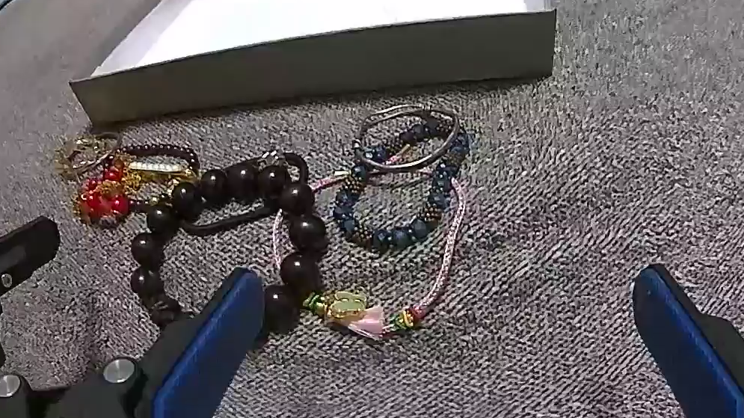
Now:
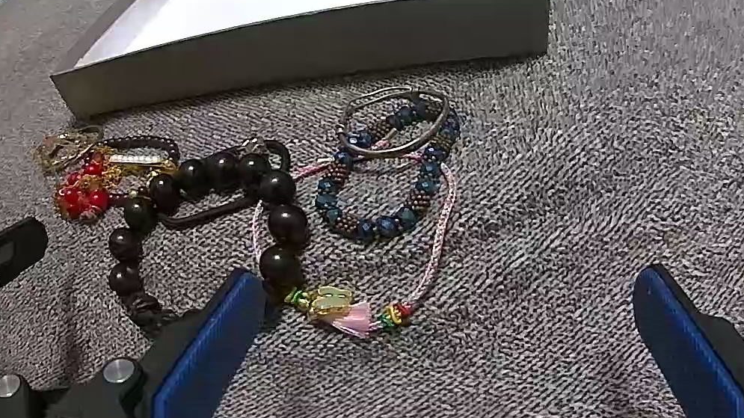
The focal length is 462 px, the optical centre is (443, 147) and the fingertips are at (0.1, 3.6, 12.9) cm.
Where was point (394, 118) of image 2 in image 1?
[407, 134]
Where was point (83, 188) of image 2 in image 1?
[103, 194]
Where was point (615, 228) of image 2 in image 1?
[612, 241]
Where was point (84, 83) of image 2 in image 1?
[103, 91]
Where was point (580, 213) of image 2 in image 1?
[580, 227]
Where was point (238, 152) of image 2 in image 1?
[259, 164]
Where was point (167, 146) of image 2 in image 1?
[187, 156]
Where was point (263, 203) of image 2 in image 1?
[283, 212]
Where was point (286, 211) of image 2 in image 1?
[306, 221]
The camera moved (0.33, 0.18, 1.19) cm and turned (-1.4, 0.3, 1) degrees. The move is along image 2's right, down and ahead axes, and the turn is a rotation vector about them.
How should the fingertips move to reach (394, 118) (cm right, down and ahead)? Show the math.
Match in image 1: (407, 134)
Lens distortion: small
With the camera's turn undone = (407, 134) rotated by (1.4, -0.3, -1) degrees = (404, 123)
Disparity in x = 404 - 394 = 10 px
Pixels from centre = 404 - 443 = -39 px
Depth = (focal length * move right - pixels from centre * move ahead) / disparity = (462 * 0.33 - (-39) * 1.19) / 10 = (152.46 - (-46.41)) / 10 = 198.87 / 10 = 19.9 cm
Right of the camera = (x - centre x) * depth / focal length = (394 - 443) * 19.9 / 462 = -2.1 cm
Down from the camera = (y - centre y) * depth / focal length = (118 - 147) * 19.9 / 462 = -1.2 cm
From the fingertips = (right, down, depth) - fingertips = (-2.1, -1.2, 19.9) - (0.1, 3.6, 12.9) = (-2.2, -4.8, 7.0) cm
Between the fingers? no
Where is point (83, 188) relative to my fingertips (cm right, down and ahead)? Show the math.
Match in image 1: (103, 194)
Lens distortion: too large to triangulate
Estimated depth ≈ 17.0 cm
Right of the camera ≈ -17.2 cm
Down from the camera ≈ 2.0 cm
From the fingertips = (right, down, depth) - fingertips = (-17.2, 2.0, 17.0) - (0.1, 3.6, 12.9) = (-17.3, -1.6, 4.1) cm
Between the fingers? no
